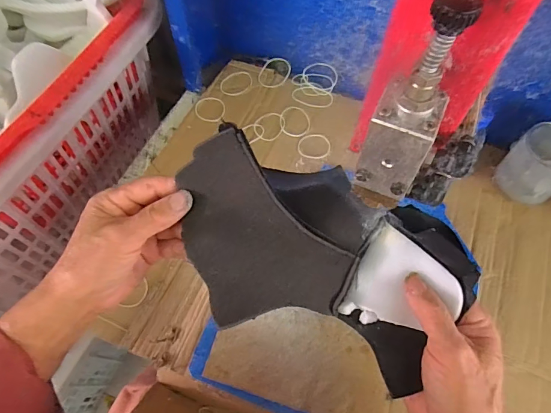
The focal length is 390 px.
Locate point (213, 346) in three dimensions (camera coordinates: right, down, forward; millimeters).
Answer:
(-71, 162, 447)

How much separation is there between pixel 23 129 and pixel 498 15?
0.495 meters

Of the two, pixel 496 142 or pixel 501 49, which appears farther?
pixel 496 142

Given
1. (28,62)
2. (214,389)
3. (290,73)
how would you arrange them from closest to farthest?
1. (214,389)
2. (28,62)
3. (290,73)

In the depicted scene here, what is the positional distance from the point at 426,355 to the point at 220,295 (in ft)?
0.513

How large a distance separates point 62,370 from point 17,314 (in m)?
0.472

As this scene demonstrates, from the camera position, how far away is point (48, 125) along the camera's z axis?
48.2cm

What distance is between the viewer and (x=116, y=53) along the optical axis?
1.791 ft

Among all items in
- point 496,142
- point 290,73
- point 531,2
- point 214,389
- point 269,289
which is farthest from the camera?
point 290,73

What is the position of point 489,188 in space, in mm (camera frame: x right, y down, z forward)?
(316, -26, 572)

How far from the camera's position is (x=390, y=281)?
31.0 cm

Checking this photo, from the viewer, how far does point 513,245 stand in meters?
0.524

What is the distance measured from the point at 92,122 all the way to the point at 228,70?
0.769 feet

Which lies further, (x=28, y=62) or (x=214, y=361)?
(x=28, y=62)

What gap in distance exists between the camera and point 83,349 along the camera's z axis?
691 mm

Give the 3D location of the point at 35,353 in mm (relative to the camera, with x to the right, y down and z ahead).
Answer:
(-182, 111, 293)

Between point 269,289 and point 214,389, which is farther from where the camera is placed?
point 214,389

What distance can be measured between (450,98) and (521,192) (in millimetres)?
410

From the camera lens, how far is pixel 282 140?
0.596m

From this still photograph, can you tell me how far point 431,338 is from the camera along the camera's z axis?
0.908 feet

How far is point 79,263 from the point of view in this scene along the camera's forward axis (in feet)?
0.943

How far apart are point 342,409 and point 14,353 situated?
1.047ft

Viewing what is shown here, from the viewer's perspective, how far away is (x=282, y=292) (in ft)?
0.985
